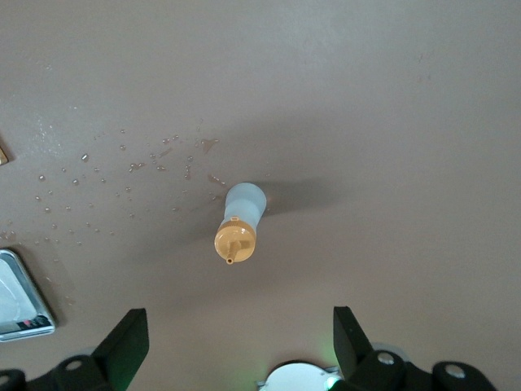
Depth-wise, along the approach, the bottle at column 236, row 238 lies in front of the fingers by 9 inches.
Relative to the end effector, the bottle at column 236, row 238 falls on the left.
